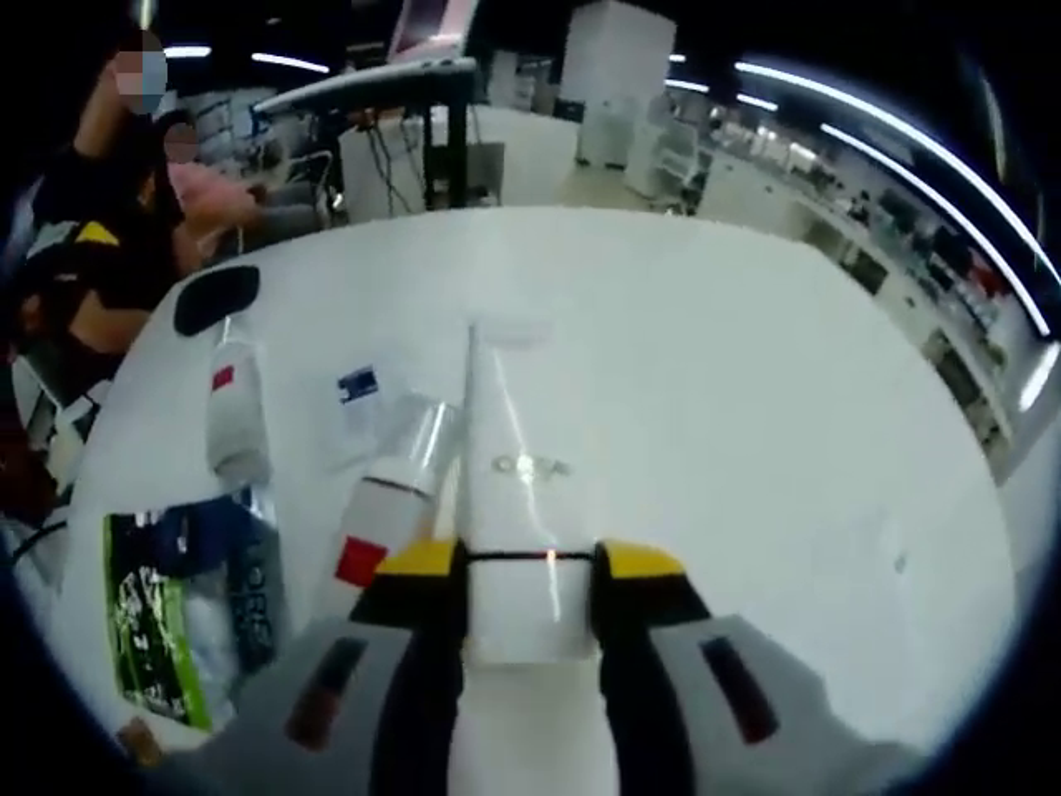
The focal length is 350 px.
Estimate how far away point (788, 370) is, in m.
0.216
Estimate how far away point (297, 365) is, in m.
0.179
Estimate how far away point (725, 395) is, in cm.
19.0
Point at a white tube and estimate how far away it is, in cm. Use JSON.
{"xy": [524, 529], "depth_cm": 10.5}
